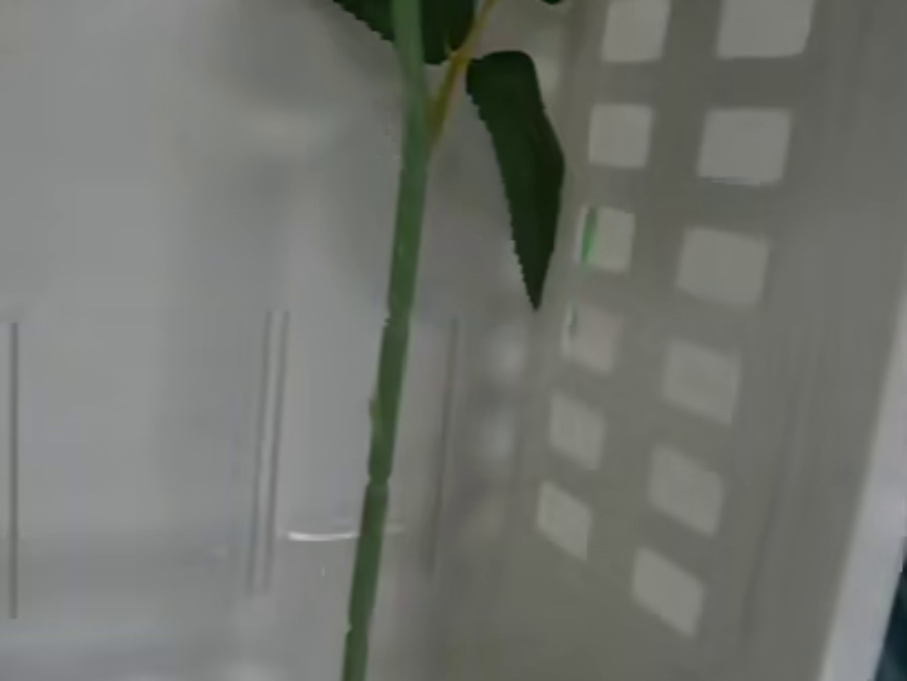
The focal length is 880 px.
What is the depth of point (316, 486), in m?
0.225
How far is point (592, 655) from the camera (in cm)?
21.5
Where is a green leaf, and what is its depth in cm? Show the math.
Position in the image: (530, 161)
Endpoints: (494, 53), (553, 252)
Size in the image = √((553 - 494)² + (252 - 53)²) = 208 px
Real size ≈ 5.0 cm
Depth = focal length × real size / size in the image = 880 × 5.0 / 208 = 21.2 cm
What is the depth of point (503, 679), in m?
0.244
